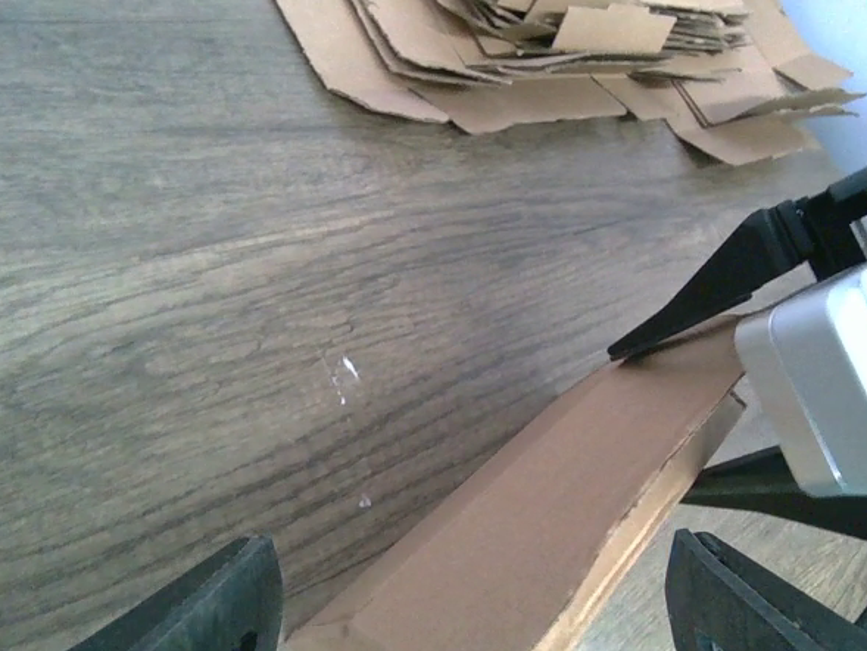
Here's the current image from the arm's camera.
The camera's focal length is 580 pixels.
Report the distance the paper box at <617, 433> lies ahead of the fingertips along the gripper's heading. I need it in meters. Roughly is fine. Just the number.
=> 0.08
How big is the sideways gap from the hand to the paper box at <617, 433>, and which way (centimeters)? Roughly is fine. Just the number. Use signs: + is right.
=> 4
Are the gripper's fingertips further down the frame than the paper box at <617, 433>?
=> yes
